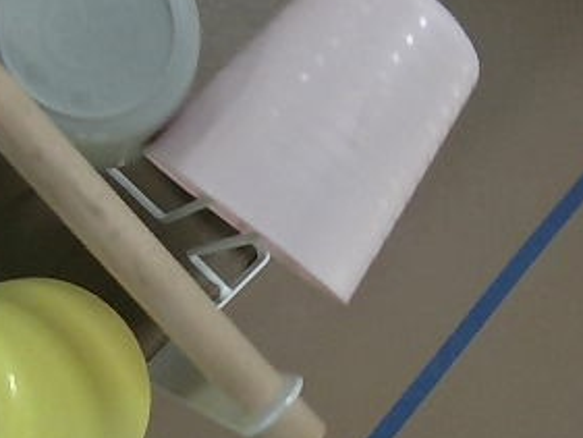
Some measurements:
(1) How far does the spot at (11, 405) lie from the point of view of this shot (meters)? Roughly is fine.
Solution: 0.22 meters
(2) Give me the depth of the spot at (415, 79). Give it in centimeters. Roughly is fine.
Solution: 26 centimeters
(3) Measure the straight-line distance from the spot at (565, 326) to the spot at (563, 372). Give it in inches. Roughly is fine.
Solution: 1 inch
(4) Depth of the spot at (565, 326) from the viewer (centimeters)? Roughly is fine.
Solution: 46 centimeters
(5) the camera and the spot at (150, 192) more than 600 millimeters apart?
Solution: nope
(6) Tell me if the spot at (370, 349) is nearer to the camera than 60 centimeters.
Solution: yep
